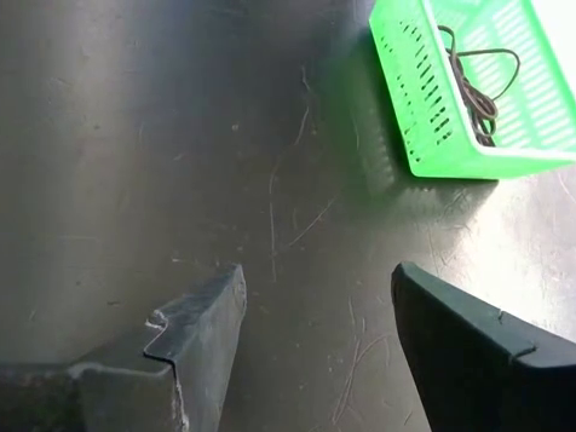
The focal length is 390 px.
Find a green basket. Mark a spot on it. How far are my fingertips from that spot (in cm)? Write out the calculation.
Where the fingertips would meet: at (327, 286), depth ≈ 10.9 cm
Green basket: at (543, 138), depth ≈ 25.9 cm
Forward = object depth - fingertip depth = 25.9 - 10.9 = 15.0 cm
Right of the fingertips ≈ 15.9 cm
Down from the fingertips ≈ -7.2 cm
Total distance = √(forward² + right² + down²) = √(15.0² + 15.9² + (-7.2)²) = 23.0 cm
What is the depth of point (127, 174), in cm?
17.5
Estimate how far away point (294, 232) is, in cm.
20.0
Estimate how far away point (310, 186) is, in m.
0.213
